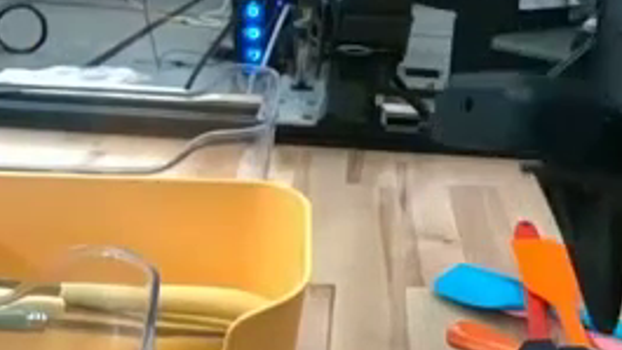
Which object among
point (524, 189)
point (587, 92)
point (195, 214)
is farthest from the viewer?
point (524, 189)

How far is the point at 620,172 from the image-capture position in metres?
0.279

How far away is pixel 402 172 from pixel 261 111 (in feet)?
0.517

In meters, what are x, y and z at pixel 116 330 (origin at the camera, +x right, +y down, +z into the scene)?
(-0.078, 0.065, 0.337)

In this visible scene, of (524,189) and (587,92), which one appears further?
(524,189)

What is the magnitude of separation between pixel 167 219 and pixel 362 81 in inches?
14.68

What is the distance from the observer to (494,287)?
1.578ft

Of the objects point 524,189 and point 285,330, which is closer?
point 285,330

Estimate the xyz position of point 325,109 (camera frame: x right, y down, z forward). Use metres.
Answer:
(0.017, -0.063, 0.764)

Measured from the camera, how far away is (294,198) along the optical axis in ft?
1.310

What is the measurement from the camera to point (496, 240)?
549mm

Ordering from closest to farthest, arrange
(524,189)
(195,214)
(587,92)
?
1. (587,92)
2. (195,214)
3. (524,189)

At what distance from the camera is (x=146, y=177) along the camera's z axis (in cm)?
41.8

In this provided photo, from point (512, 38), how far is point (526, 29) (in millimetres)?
54

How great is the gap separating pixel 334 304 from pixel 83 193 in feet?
0.505

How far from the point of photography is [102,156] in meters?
0.683

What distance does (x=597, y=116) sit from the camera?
0.891 ft

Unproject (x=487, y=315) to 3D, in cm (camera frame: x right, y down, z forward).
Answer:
(11.1, 8.9, 46.8)

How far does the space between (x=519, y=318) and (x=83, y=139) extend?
42.3 centimetres

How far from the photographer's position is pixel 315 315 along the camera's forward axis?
462mm

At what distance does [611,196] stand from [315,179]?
0.372 metres

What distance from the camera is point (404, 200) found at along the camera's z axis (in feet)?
2.000
